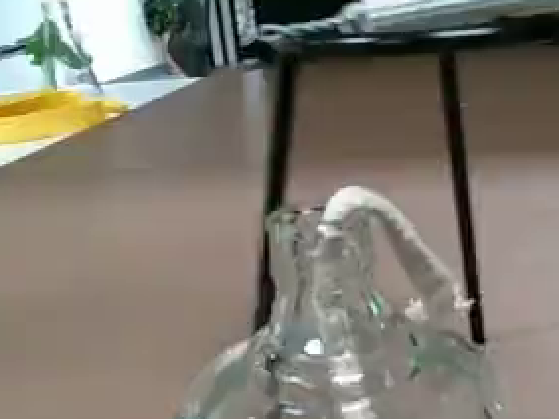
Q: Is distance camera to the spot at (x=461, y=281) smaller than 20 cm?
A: no
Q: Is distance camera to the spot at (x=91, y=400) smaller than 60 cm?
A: yes
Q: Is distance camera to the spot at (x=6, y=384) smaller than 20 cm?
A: no
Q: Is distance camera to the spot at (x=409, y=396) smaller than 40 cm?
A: yes
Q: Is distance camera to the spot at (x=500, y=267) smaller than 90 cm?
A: yes
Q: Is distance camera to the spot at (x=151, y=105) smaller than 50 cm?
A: no
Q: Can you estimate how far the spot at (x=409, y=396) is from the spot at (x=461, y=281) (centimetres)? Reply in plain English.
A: I get 19.6 cm.
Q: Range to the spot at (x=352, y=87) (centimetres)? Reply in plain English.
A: The spot at (x=352, y=87) sits about 101.3 cm away.
